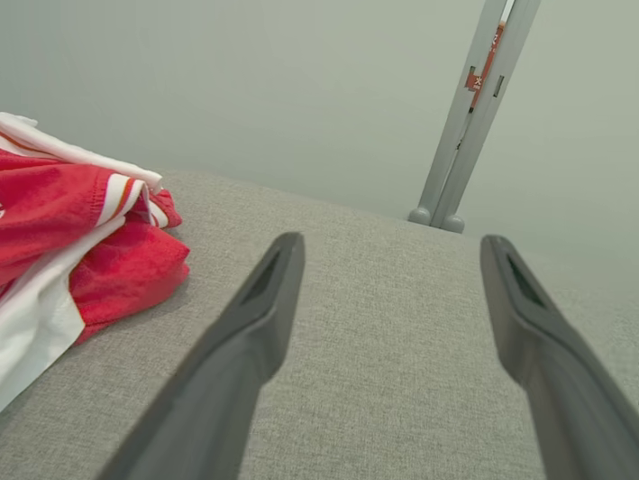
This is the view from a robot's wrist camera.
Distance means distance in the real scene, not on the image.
The distance from the spot at [516, 327] to the spot at [54, 141] is 30.9 centimetres.
Measured from the camera, the spot at [205, 226] is 37.9 centimetres away.
The camera is separated from the spot at [54, 141] by 29.7 centimetres.
Measured from the camera, the spot at [435, 447] is 23.7 centimetres away.
In the depth comparison of the spot at [507, 106] and the spot at [406, 336], the closer one is the spot at [406, 336].
The camera depth at the spot at [22, 112] is 75.9 centimetres.
From the look of it, the spot at [516, 327] is 7.7 centimetres from the camera.
